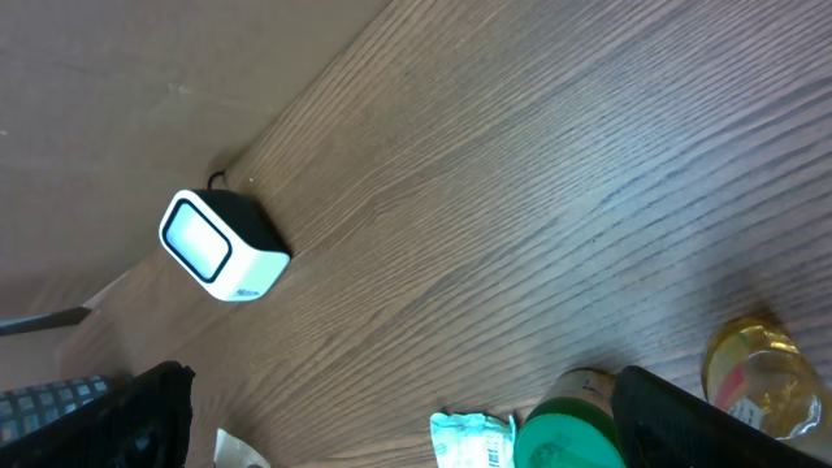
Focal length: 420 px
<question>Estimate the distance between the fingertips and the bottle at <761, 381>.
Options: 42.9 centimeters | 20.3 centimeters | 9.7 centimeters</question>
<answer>20.3 centimeters</answer>
